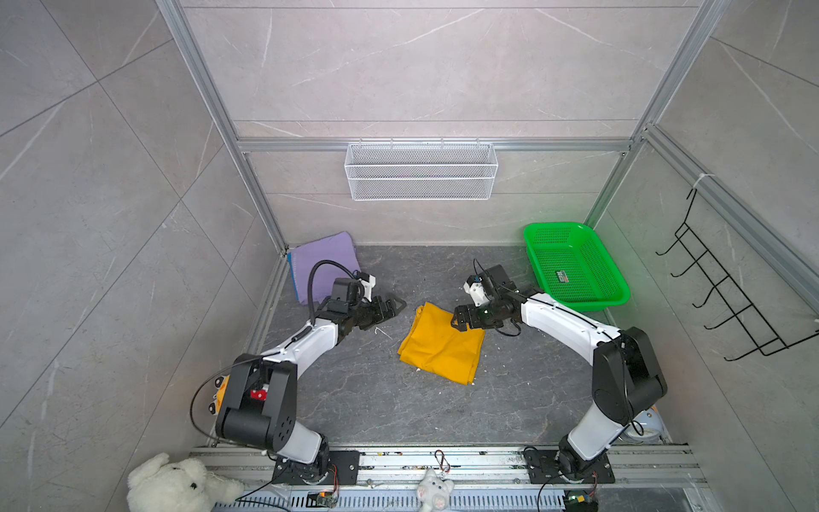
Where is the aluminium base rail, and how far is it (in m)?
(379, 467), 0.766 m
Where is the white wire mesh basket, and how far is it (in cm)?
(368, 178), 89.8 cm
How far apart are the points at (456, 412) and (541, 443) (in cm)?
22.3
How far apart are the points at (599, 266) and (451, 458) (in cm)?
81.1
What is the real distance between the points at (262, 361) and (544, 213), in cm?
104.5
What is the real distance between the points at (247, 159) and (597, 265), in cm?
122.7
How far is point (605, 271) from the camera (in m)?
1.06
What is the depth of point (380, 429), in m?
0.81
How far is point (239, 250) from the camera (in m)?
0.98
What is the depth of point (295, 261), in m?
1.13
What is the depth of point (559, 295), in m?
1.08
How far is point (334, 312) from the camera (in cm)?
72.2
